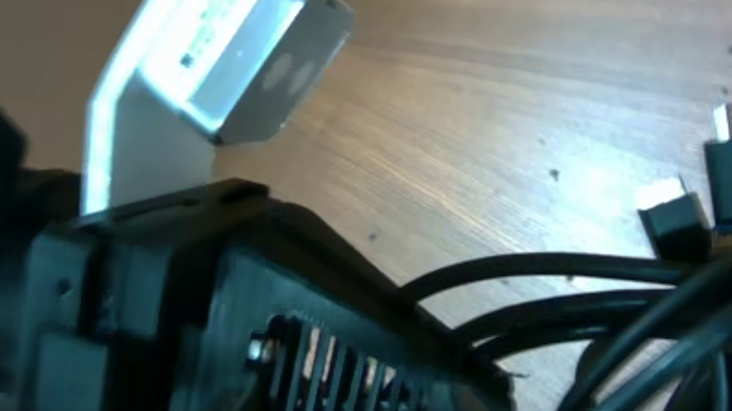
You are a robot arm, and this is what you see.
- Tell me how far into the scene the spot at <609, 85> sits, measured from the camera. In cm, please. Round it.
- 43 cm
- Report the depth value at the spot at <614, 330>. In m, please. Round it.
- 0.14 m
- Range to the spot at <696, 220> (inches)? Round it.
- 6 in
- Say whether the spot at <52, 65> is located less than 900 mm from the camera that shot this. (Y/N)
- Y
